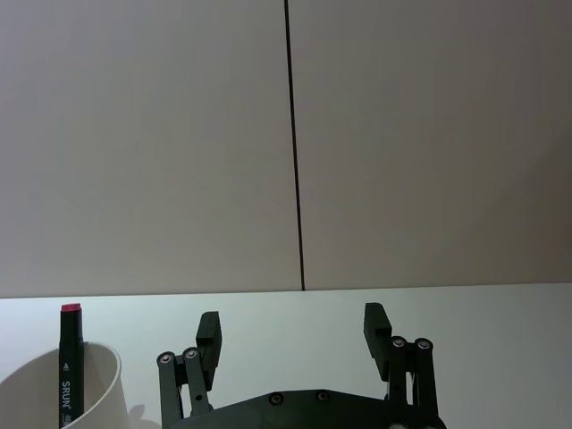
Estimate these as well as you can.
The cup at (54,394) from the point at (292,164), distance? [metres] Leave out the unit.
0.342
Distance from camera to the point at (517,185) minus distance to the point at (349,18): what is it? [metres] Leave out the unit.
0.066
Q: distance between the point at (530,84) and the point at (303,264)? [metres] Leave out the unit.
0.361
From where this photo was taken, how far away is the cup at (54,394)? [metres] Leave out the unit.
0.286
